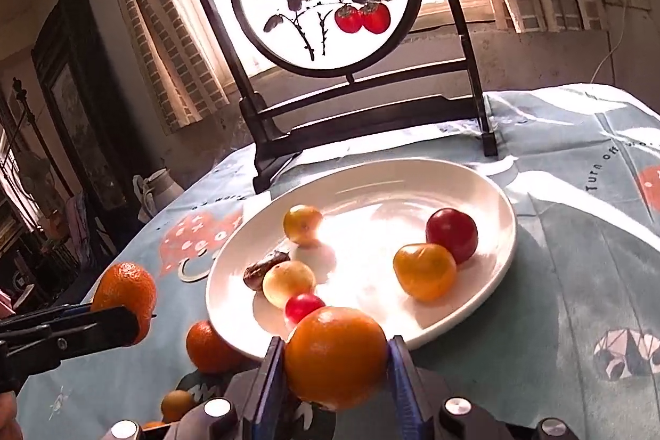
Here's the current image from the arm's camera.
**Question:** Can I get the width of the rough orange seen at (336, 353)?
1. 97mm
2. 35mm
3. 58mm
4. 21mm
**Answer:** 2. 35mm

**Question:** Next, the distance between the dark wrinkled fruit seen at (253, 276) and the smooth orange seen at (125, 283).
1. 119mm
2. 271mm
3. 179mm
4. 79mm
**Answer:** 1. 119mm

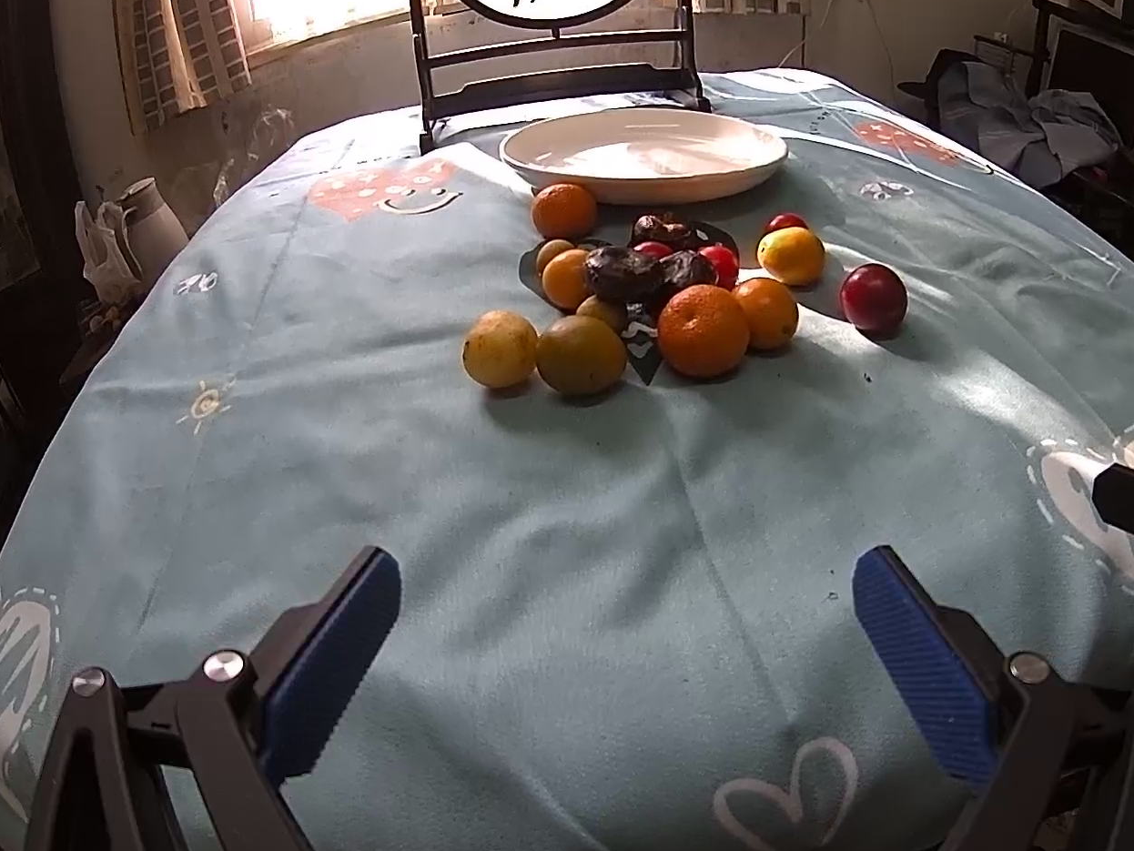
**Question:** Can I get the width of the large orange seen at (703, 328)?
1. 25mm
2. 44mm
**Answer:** 2. 44mm

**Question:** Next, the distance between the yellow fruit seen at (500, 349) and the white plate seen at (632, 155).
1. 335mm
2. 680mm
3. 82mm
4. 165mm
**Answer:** 1. 335mm

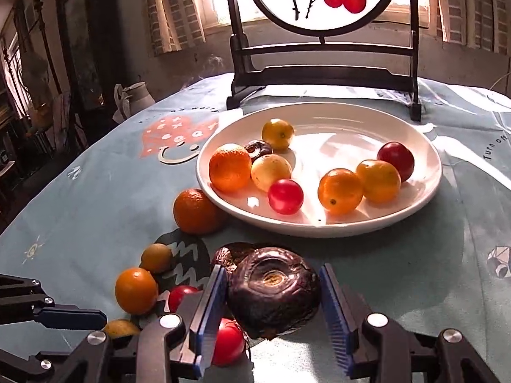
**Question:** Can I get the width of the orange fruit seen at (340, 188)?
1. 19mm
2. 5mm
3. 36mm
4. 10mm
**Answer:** 3. 36mm

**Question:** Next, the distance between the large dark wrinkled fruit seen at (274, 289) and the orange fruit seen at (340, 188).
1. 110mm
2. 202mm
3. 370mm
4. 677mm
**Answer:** 1. 110mm

